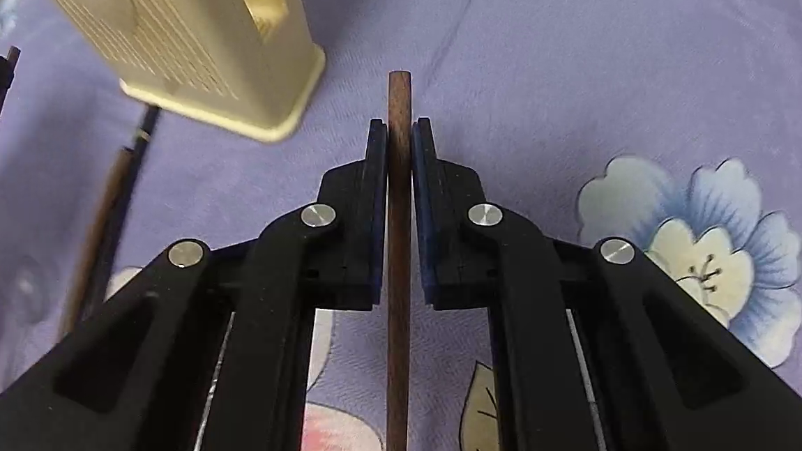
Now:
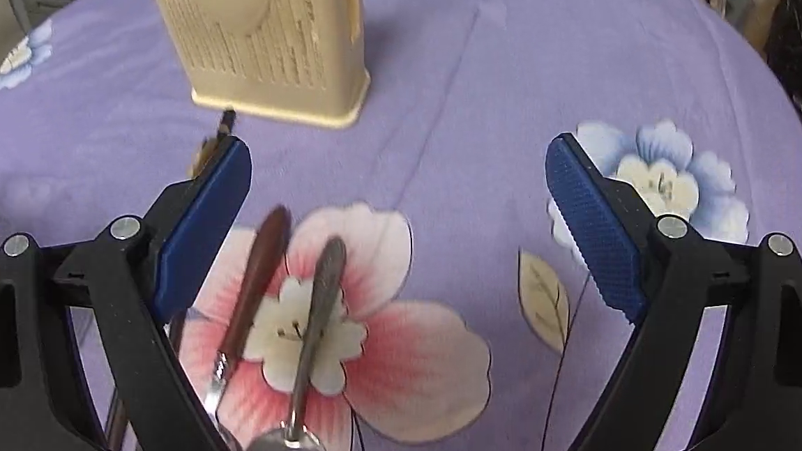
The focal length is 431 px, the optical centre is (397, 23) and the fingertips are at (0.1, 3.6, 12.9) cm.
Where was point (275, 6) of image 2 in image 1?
[136, 0]
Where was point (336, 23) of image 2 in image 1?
[211, 15]
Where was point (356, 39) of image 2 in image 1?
[287, 15]
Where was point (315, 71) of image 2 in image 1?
[213, 74]
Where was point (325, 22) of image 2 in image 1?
[196, 16]
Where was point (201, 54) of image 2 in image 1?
[104, 44]
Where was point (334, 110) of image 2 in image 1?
[261, 118]
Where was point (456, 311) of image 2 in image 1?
[375, 427]
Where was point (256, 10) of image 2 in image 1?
[123, 5]
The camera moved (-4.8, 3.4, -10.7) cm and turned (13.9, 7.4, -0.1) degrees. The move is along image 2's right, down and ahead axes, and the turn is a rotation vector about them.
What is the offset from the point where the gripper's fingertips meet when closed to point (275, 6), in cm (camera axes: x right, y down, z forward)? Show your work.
In image 1: (136, 0)
Lens distortion: too large to triangulate
Depth by eye ≈ 23.5 cm
Right of the camera ≈ -6.9 cm
Down from the camera ≈ -0.9 cm
Offset = (right, down, depth) - fingertips = (-6.9, -0.9, 23.5) - (0.1, 3.6, 12.9) = (-7.0, -4.5, 10.6) cm
Between the fingers? no
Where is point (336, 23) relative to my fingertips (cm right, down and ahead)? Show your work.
In image 1: (211, 15)
Lens distortion: small
Corrected for the turn = (211, 15) rotated by (-13.9, -7.4, 0.1) degrees = (134, 124)
Shift in x = 134 - 336 = -202 px
Pixels from centre = 134 - 397 = -263 px
Depth = (focal length · move right - pixels from centre · move ahead) / shift = (431 · (-4.8) - (-263) · (-10.7)) / (-202) = (-2068.8 - 2814.1) / (-202) = -4882.9 / (-202) = 24.2 cm
Right of the camera = (x - centre x) · depth / focal length = (336 - 397) · 24.2 / 431 = -3.4 cm
Down from the camera = (y - centre y) · depth / focal length = (23 - 23) · 24.2 / 431 = 0.0 cm
Offset = (right, down, depth) - fingertips = (-3.4, 0.0, 24.2) - (0.1, 3.6, 12.9) = (-3.5, -3.6, 11.3) cm
Between the fingers? no
